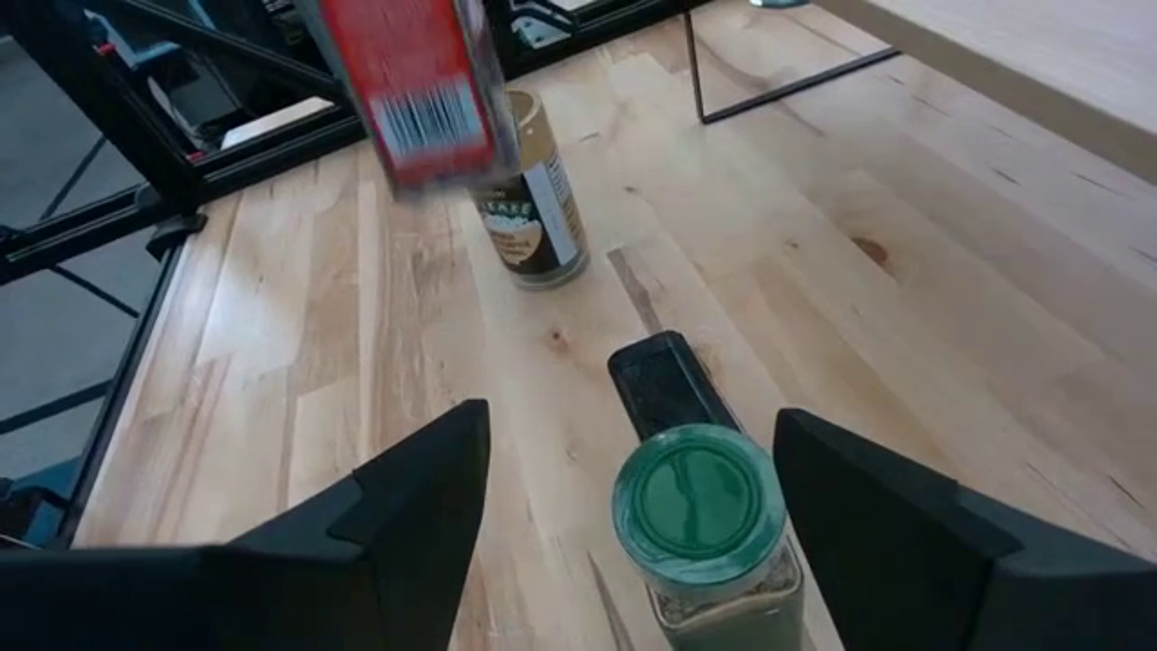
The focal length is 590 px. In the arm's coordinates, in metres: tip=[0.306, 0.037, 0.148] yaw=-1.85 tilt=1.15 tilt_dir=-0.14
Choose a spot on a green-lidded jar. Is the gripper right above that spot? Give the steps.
Green-lidded jar: pixel (700, 512)
Where the gripper would land: (686, 544)
Error right in the picture ≈ 0.004 m
Error up in the picture ≈ 0.007 m
Picture right, in the arm's axes = (cos(yaw), sin(yaw)) = (cos(-1.85), sin(-1.85)) = (-0.276, -0.961)
Picture up, in the arm's axes = (-sin(yaw), cos(yaw)) = (0.961, -0.276)
Move = error right × picture right + error up × picture up = 0.004 × (-0.276, -0.961) + 0.007 × (0.961, -0.276) = (0.006, -0.006) m
New position = tip + move = (0.306, 0.037) + (0.006, -0.006) = (0.312, 0.031) m
Length of the move = √(0.006² + (-0.006)²) = 0.008 m
Lined up (within 0.02 m)? 0.008 < 0.02, so yes
